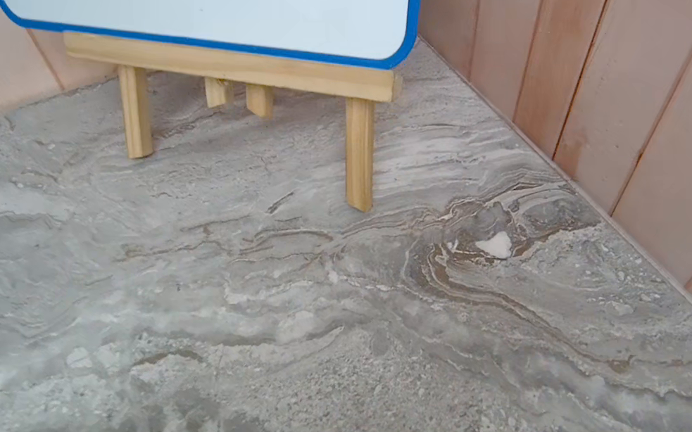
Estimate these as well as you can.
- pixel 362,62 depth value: 256 millimeters
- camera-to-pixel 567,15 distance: 320 millimeters
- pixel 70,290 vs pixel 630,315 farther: Pixel 70,290
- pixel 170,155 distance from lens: 390 millimeters
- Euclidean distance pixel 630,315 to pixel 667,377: 36 millimeters
